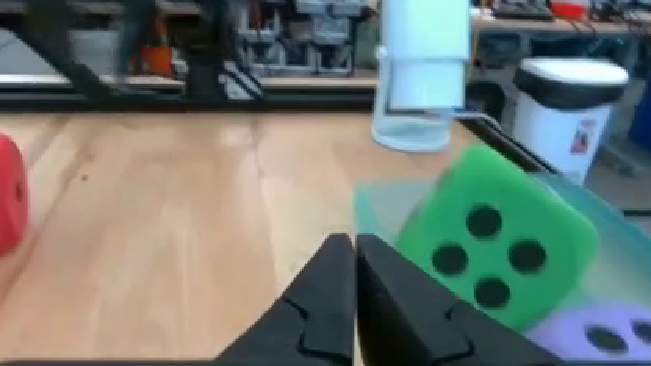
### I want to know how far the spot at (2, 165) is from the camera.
about 36.1 cm

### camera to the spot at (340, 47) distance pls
about 217.7 cm

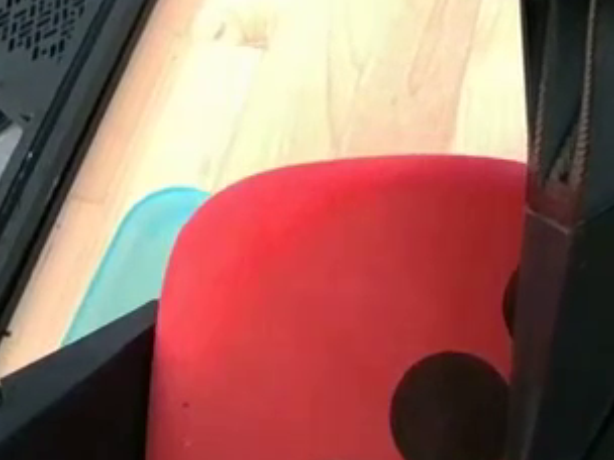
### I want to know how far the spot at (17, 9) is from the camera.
about 77.8 cm

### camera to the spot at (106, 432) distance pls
about 8.4 cm

